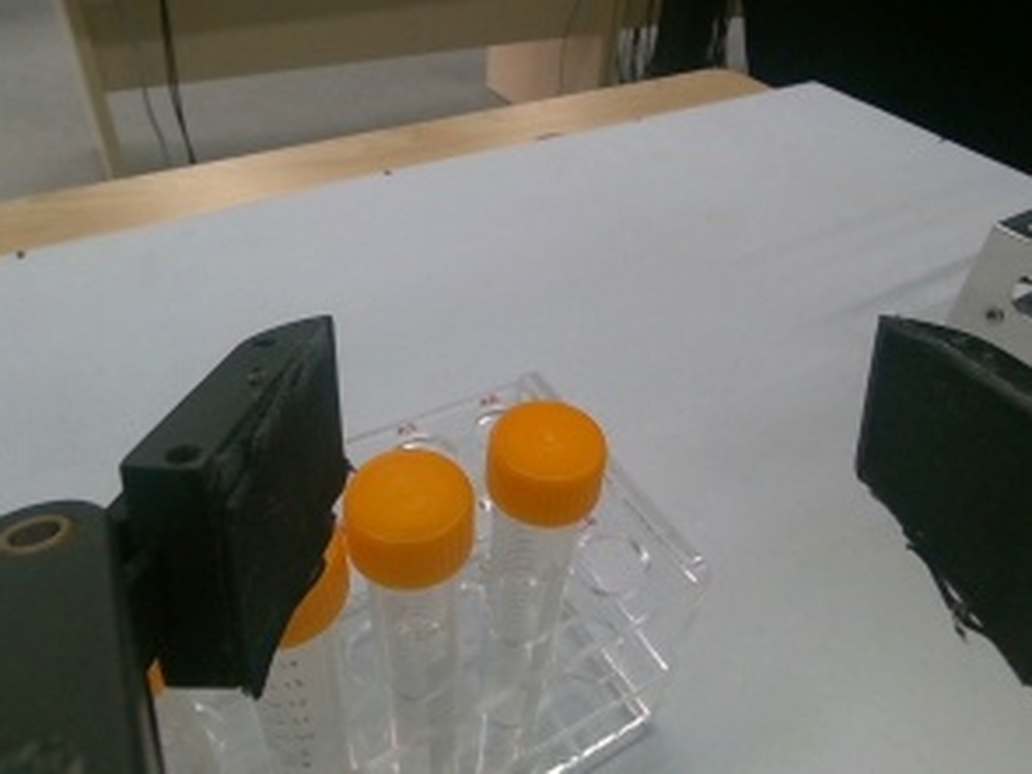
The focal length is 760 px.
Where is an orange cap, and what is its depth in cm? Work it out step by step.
Location: (547, 443)
Edge pixels: (533, 524), (557, 404)
Apparent span = √((557 - 533)² + (524 - 404)²) = 122 px
Physical span ≈ 2.2 cm
Distance = focal length · physical span / apparent span = 760 · 2.2 / 122 = 13.7 cm
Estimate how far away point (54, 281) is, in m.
0.360
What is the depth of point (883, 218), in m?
0.463
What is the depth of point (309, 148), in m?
0.528
